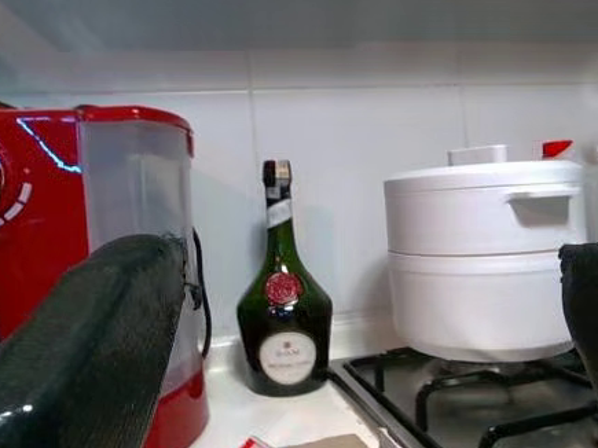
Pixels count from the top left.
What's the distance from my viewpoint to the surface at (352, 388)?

Approx. 550 millimetres.

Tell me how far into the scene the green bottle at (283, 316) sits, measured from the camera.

Approx. 557 millimetres.

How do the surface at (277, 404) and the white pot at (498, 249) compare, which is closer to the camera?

The white pot at (498, 249).

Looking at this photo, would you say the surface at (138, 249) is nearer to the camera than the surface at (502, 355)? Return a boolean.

True

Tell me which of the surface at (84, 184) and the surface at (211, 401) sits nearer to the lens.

The surface at (84, 184).

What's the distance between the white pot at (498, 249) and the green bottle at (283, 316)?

Approx. 218 millimetres.

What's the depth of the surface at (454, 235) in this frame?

Approx. 473 millimetres.

